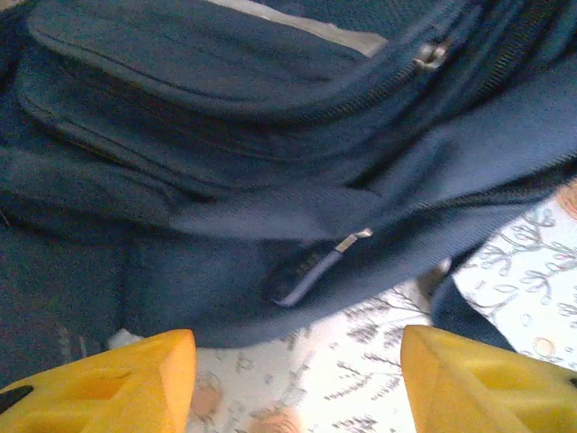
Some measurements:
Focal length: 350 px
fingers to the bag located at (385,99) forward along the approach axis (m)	0.05
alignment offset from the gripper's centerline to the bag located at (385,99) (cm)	right 3 and up 6
